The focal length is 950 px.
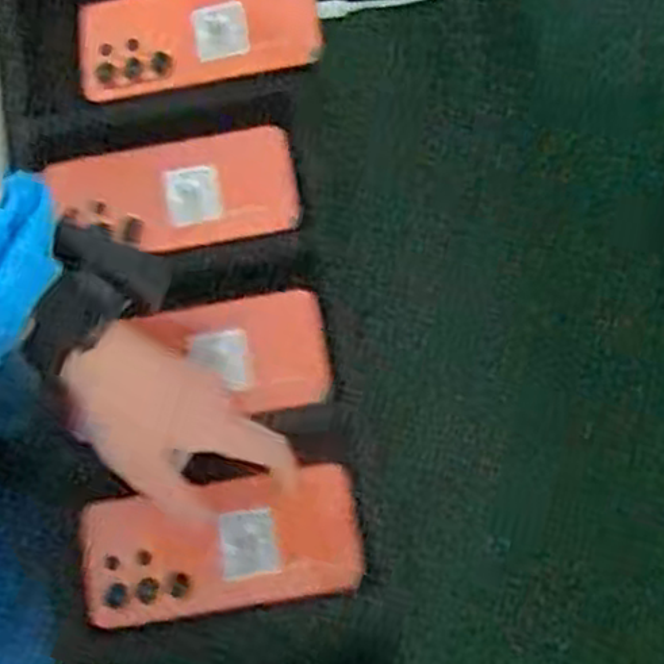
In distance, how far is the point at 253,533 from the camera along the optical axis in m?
0.606

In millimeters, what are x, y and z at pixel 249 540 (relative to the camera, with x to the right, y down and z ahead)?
(-52, 132, 607)

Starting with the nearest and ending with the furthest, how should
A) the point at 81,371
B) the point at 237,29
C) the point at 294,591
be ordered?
1. the point at 81,371
2. the point at 294,591
3. the point at 237,29

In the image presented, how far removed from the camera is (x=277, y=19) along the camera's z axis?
0.663 metres

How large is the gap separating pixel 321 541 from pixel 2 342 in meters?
0.242

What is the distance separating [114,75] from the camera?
67.4 centimetres

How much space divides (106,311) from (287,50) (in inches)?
10.25

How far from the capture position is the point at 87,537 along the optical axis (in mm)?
613

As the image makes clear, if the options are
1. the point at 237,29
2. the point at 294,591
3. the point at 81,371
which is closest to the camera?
the point at 81,371

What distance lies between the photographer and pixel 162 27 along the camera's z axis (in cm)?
67.2

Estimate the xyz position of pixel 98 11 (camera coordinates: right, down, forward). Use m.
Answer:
(-0.169, -0.232, 0.674)

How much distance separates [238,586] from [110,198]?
27.7cm

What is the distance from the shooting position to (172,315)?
633mm

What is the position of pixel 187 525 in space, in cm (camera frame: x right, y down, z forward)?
(-9.3, 12.4, 61.2)

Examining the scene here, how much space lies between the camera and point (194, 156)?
66.5cm

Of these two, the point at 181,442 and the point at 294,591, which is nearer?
the point at 181,442

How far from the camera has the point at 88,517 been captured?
615 millimetres

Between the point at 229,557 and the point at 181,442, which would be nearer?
the point at 181,442

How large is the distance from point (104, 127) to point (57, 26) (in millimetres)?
83

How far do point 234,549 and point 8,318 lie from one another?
0.732ft

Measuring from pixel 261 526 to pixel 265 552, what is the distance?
16 millimetres

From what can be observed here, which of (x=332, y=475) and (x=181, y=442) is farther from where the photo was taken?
(x=332, y=475)

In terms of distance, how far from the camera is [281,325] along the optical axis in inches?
25.16
